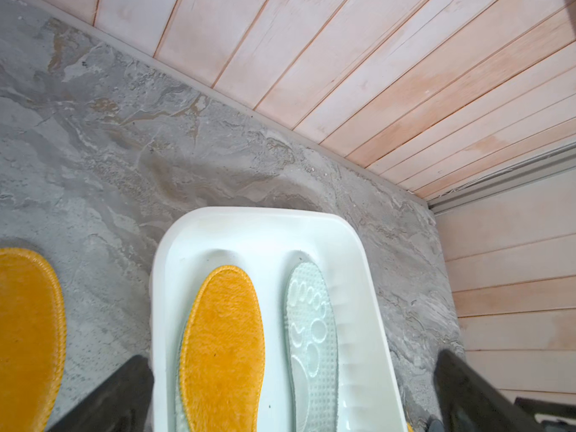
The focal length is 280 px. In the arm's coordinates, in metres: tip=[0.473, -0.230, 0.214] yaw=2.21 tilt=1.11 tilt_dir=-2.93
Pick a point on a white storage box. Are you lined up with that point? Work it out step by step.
White storage box: pixel (246, 218)
Going straight down, the gripper lands at: (140, 365)
Gap right in the picture ≈ 0.049 m
Gap up in the picture ≈ 0.112 m
Picture right, in the arm's axes = (cos(yaw), sin(yaw)) = (cos(2.21), sin(2.21)) = (-0.597, 0.803)
Picture up, in the arm's axes = (-sin(yaw), cos(yaw)) = (-0.803, -0.597)
Move = gap right × picture right + gap up × picture up = 0.049 × (-0.597, 0.803) + 0.112 × (-0.803, -0.597) = (-0.119, -0.028) m
New position = tip + move = (0.473, -0.230) + (-0.119, -0.028) = (0.354, -0.258) m
Distance to move = √((-0.119)² + (-0.028)²) = 0.122 m
Lined up (within 0.02 m)? 0.122 ≥ 0.02, so no
